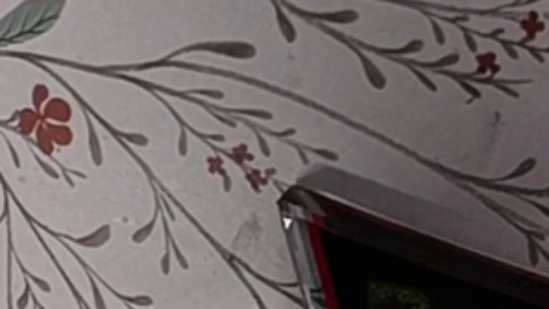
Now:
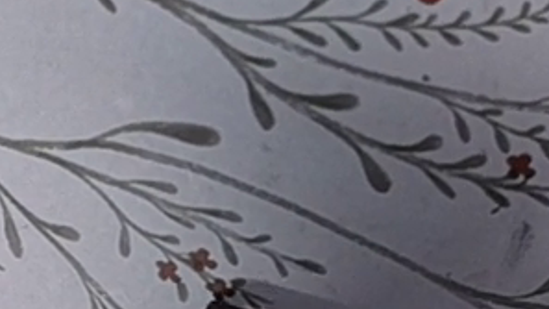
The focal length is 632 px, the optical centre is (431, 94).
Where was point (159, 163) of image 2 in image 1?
[210, 75]
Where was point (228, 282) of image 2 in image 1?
[262, 172]
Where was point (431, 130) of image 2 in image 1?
[414, 35]
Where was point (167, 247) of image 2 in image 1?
[215, 144]
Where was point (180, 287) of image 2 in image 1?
[225, 179]
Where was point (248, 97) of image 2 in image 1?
[276, 17]
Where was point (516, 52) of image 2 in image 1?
out of view
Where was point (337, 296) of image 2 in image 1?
[348, 180]
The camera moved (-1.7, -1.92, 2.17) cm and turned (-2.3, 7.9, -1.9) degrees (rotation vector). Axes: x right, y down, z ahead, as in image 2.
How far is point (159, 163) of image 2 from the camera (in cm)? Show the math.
Match in image 1: (210, 75)
Lens distortion: too large to triangulate
Estimated depth ≈ 8.3 cm
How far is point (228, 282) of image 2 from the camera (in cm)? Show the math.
Match in image 1: (262, 172)
Lens distortion: too large to triangulate
Estimated depth ≈ 8.8 cm
